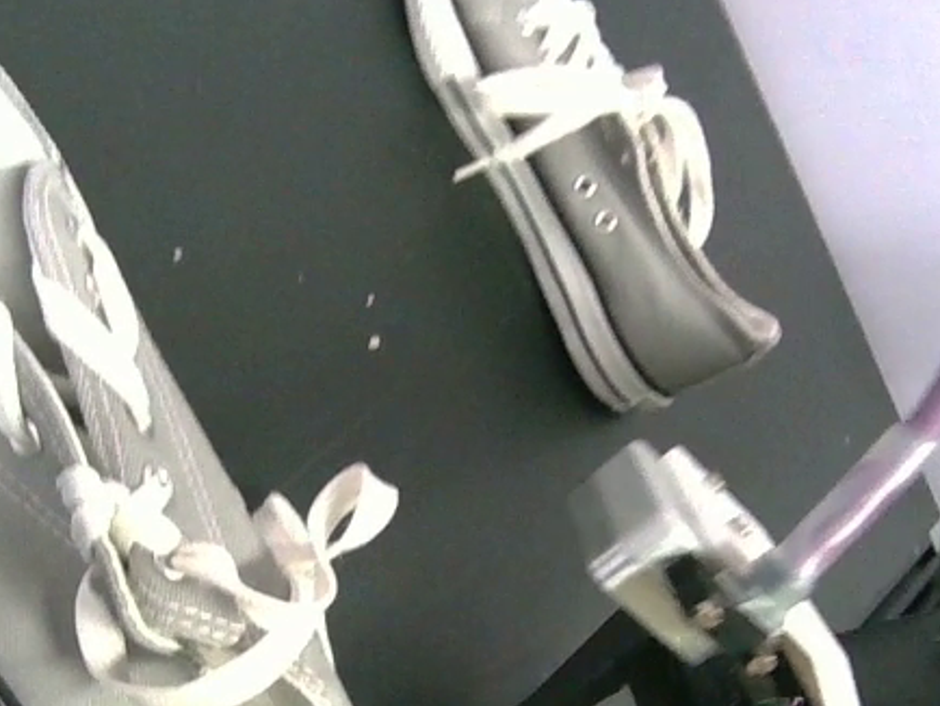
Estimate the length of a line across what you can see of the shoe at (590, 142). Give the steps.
Actual size: about 8.2 cm
Edges: (500, 200), (666, 94)
Size in pixels = sqrt((666 - 500)^2 + (200 - 94)^2) = 197 px
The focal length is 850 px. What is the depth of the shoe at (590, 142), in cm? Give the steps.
Distance = focal length * actual size / size in pixels = 850 * 8.2 / 197 = 35.4 cm
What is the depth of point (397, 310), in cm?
32.8
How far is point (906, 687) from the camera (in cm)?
20.8
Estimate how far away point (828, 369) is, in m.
0.59
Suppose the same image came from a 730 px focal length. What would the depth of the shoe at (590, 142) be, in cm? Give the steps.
Distance = focal length * actual size / size in pixels = 730 * 8.2 / 197 = 30.4 cm
